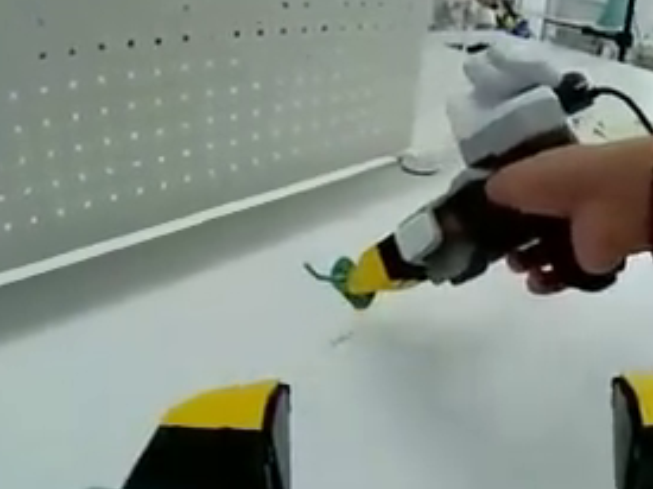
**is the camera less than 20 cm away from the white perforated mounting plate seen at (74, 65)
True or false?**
False.

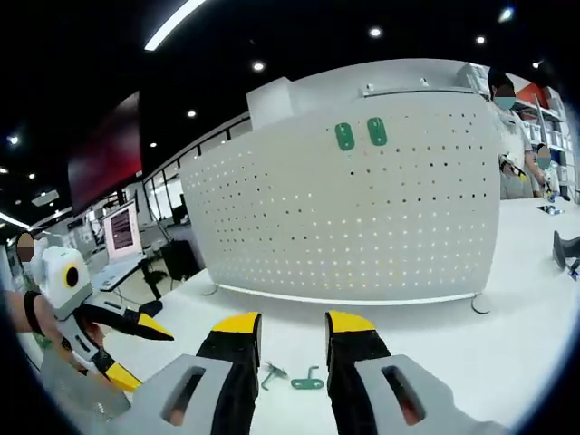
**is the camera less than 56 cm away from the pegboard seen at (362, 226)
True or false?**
True.

